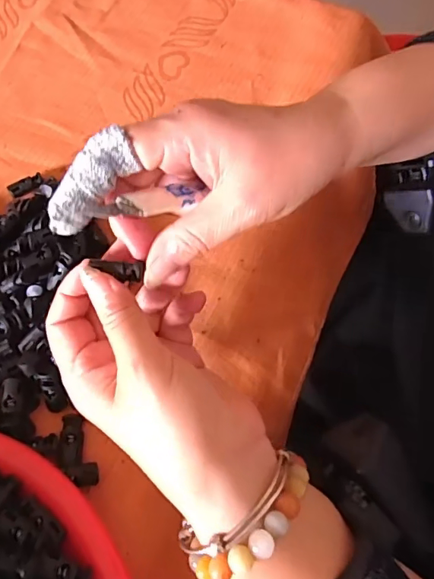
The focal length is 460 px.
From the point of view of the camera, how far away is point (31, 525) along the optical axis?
236 mm

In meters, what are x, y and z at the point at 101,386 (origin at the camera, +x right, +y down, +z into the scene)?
(-0.056, 0.043, 0.218)

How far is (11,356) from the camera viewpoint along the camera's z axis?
0.909 ft

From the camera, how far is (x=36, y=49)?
0.401 metres

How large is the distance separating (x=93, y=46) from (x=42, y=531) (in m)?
0.388

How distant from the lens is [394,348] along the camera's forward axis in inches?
14.39

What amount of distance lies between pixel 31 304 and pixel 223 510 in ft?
0.534

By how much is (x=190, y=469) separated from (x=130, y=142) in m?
0.140

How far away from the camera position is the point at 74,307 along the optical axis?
238mm

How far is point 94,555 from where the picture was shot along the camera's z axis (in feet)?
0.792

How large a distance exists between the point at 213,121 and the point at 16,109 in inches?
10.32

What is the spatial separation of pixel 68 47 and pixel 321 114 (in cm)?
30.8

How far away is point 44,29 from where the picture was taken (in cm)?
40.8

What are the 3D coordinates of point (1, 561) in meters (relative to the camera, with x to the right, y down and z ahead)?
(-0.102, 0.123, 0.219)

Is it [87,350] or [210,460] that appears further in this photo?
[87,350]

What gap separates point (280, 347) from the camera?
318 millimetres

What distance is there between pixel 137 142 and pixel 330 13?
331 mm

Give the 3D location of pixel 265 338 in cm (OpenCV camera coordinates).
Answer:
(2.9, 2.9, 31.4)

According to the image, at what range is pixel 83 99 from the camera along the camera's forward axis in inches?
14.90
